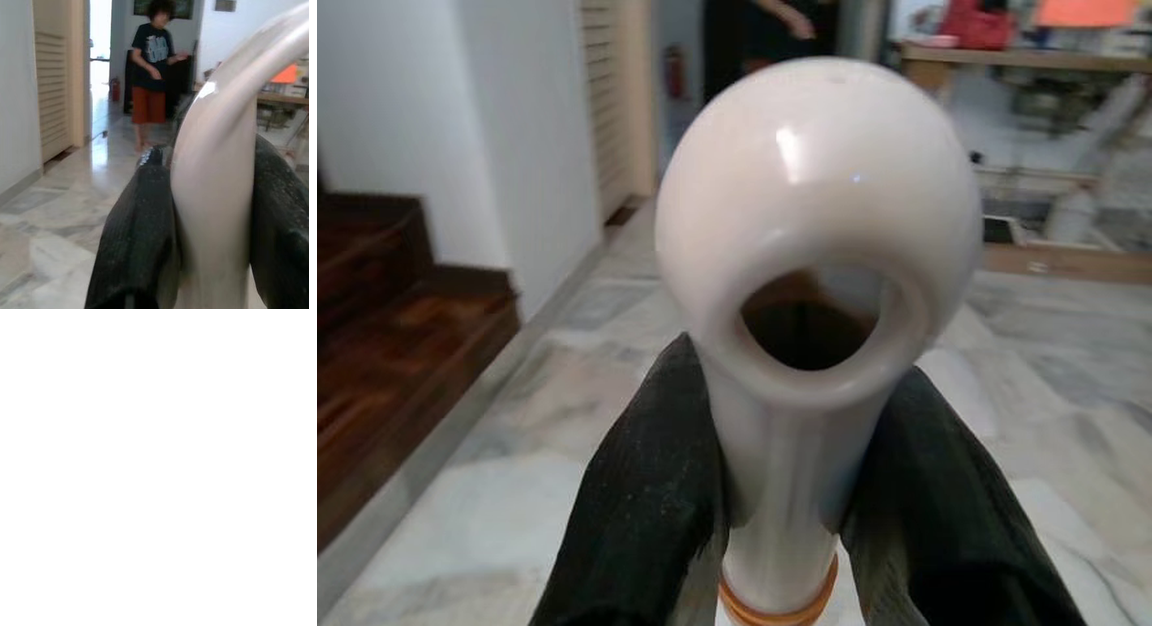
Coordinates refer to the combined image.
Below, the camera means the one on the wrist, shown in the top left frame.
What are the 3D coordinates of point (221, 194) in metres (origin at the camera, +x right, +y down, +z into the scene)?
(0.015, 0.009, 0.061)

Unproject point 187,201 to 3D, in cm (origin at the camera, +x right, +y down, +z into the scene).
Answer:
(0.8, 1.1, 6.4)

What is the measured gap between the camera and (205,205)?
6.2 cm

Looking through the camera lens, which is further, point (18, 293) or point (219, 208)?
point (18, 293)

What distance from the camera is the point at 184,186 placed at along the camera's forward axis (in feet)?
0.21

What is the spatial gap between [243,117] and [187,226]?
1.16 inches

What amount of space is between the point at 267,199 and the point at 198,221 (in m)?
0.02

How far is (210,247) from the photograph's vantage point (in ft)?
0.22

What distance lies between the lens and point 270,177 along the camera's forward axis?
64 millimetres

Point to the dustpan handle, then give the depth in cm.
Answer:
(219, 194), 6.1 cm

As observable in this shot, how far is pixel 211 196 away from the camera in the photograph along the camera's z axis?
6.1 cm

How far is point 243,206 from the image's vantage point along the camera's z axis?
2.49 inches

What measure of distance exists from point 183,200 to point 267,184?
2.0 cm

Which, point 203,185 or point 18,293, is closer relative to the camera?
point 203,185

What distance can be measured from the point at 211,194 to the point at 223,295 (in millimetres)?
34

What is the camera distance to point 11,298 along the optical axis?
945mm

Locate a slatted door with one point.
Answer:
(62,87)

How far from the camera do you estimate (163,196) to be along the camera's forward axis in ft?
0.22
